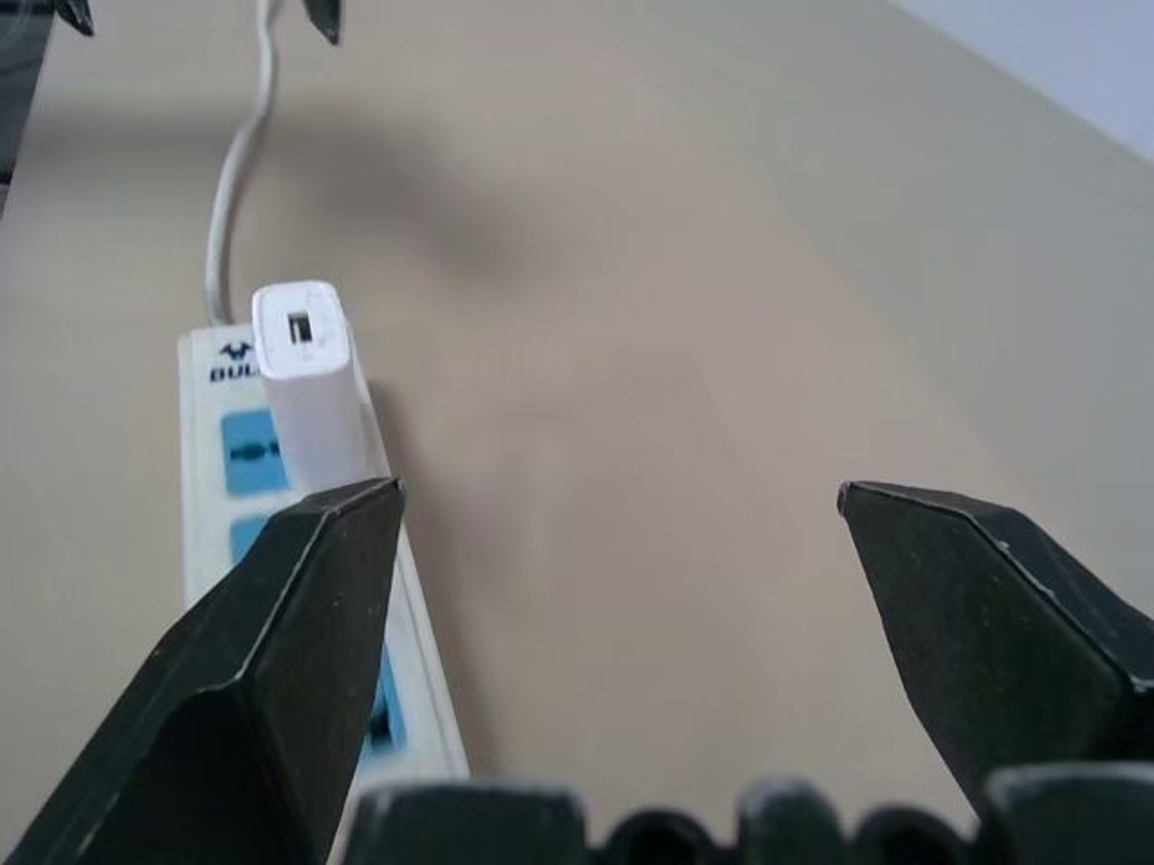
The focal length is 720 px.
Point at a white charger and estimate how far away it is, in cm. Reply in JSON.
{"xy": [302, 341], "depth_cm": 19.6}
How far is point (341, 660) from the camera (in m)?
0.075
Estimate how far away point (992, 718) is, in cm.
7.1
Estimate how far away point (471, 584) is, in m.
0.229
